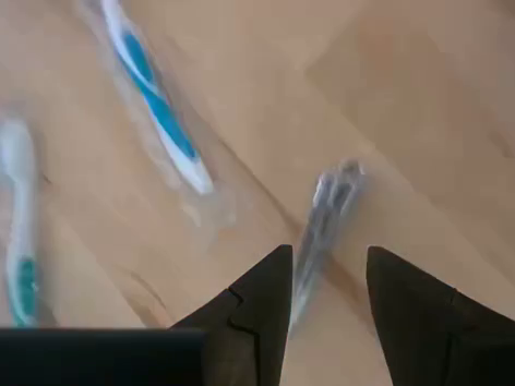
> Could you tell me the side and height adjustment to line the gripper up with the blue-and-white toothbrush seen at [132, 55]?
9.4cm to the left; 6.2cm up
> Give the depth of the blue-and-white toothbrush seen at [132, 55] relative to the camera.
17.0cm
